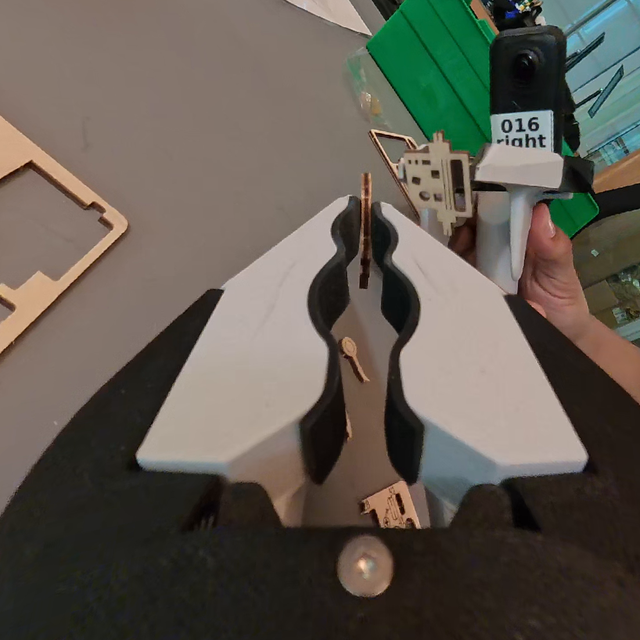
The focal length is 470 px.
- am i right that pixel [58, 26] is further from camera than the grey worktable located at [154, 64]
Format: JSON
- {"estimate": false}
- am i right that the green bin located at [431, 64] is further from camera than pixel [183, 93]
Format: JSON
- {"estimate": true}
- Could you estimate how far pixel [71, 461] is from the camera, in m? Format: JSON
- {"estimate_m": 0.072}
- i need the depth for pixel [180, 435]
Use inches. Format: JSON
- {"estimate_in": 2.9}
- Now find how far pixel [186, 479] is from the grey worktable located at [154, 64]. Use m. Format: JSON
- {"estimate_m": 0.193}
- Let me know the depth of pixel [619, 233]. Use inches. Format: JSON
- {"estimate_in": 148.4}
